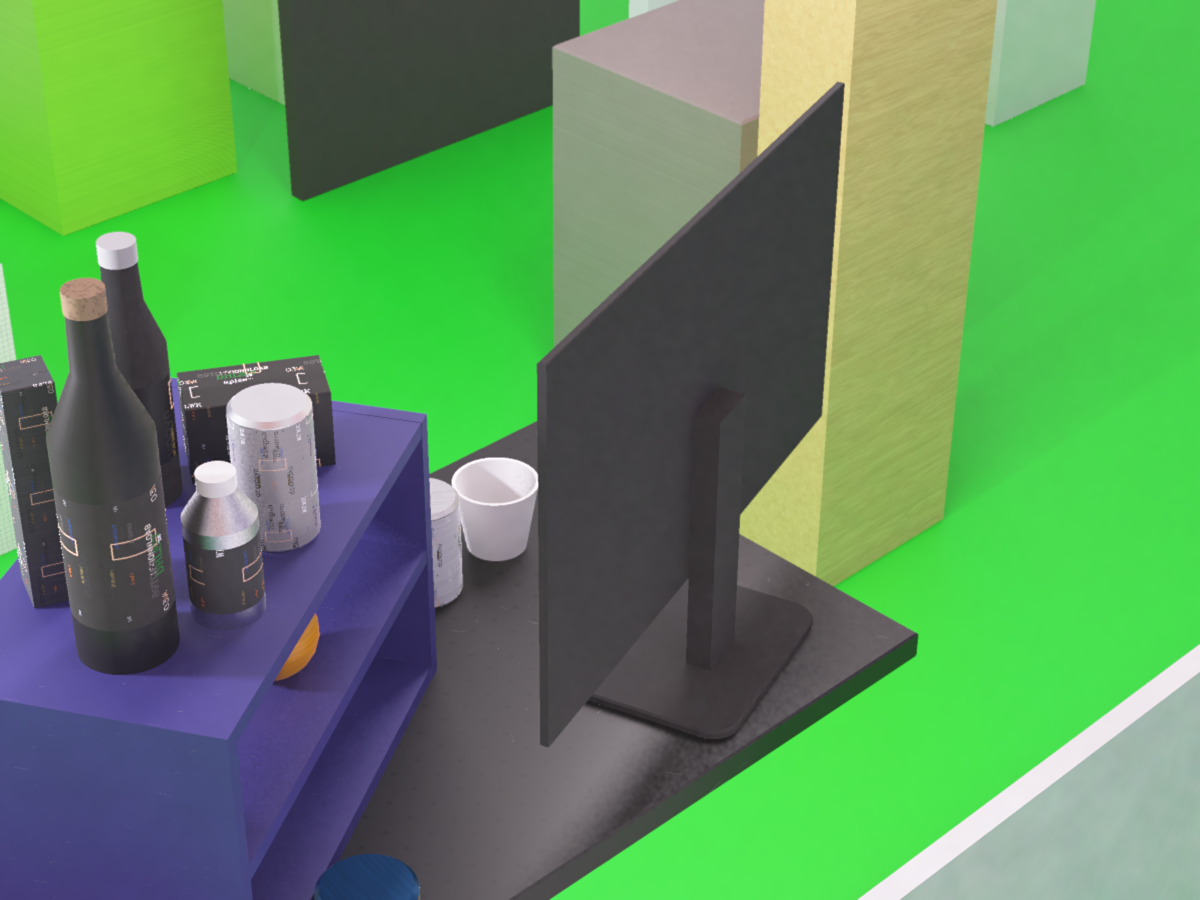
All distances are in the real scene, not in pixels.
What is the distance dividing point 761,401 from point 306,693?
0.536 m

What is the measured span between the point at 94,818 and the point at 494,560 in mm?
674

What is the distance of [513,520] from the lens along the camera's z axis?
2259 millimetres

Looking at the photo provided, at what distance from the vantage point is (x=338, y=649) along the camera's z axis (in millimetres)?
1924

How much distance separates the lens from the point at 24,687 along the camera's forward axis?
166.7 cm

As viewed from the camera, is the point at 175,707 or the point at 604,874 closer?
the point at 175,707

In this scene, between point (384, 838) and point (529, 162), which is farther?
point (529, 162)

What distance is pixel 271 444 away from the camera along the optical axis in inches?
69.02

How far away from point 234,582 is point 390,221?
3033 millimetres

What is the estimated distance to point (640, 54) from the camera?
3.780 m

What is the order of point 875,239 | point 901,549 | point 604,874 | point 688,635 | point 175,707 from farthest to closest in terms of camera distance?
point 901,549
point 875,239
point 604,874
point 688,635
point 175,707

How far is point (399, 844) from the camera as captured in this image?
76.32 inches

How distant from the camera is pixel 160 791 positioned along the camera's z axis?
166.2cm

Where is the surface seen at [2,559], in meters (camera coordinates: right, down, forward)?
(-0.955, 0.175, 3.663)

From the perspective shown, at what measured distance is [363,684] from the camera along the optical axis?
6.882ft

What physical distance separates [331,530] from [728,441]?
1.241 ft

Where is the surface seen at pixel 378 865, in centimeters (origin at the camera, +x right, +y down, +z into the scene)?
(-18.0, 33.8, 186.6)
